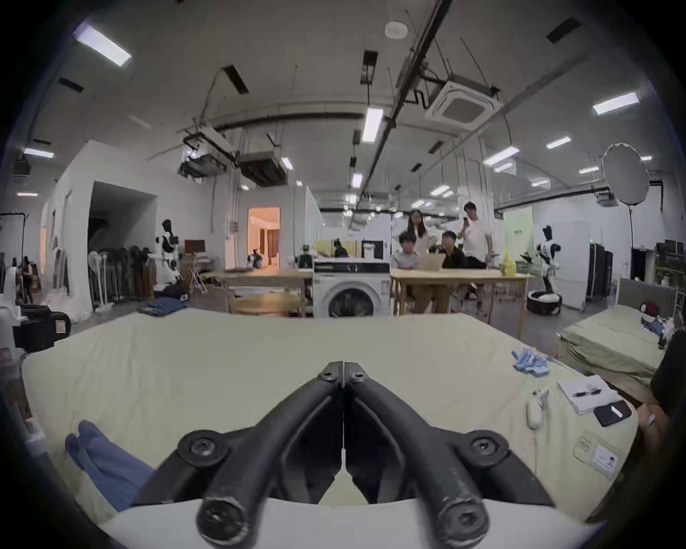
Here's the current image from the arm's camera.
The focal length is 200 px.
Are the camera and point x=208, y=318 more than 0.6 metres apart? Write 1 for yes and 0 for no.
1
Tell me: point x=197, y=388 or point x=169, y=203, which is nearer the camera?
Point x=197, y=388.
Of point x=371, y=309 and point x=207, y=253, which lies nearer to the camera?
Point x=371, y=309.
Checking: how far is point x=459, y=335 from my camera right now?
0.77 metres.
